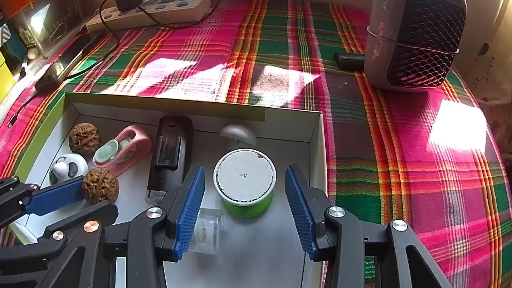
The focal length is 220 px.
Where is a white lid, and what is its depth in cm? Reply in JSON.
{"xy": [245, 174], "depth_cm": 11.5}
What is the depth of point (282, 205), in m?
0.13
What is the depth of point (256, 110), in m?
0.14
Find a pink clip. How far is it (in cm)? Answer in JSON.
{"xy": [141, 143], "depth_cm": 15.1}
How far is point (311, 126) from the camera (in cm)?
14.6
